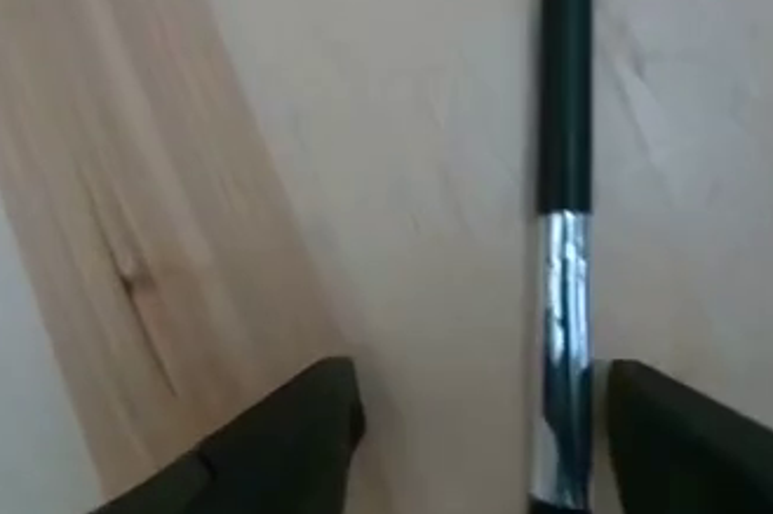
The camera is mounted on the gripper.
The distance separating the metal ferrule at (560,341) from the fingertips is 1.9 cm.
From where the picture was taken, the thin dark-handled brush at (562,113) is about 9.4 cm away.
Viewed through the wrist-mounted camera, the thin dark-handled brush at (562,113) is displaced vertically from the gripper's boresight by 4.0 cm up.
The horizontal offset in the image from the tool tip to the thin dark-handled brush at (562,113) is 0.8 cm to the right.
